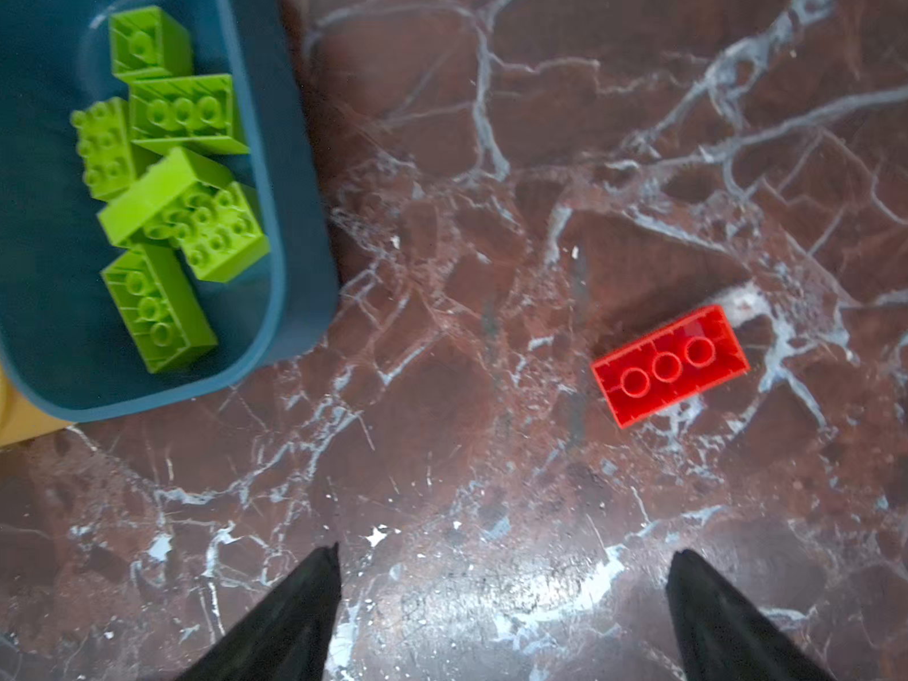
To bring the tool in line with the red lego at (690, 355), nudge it right.
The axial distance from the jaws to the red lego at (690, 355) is 101mm.
